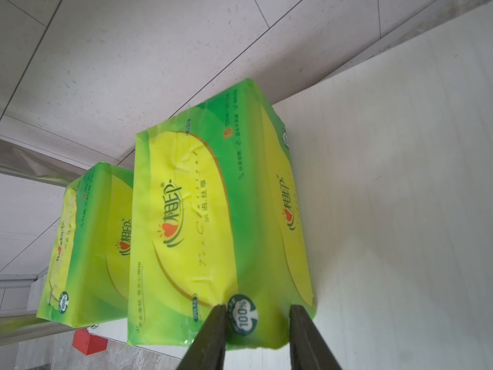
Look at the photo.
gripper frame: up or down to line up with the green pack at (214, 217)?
Up.
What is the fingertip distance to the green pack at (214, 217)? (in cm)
4.7 centimetres.
